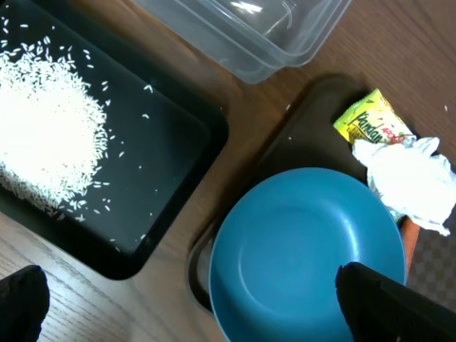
Horizontally in the image, the blue plate at (309, 223) is, relative to the black tray at (172, 142), to the right.
Vertical direction in the photo, the black tray at (172, 142) to the blue plate at (309, 223): down.
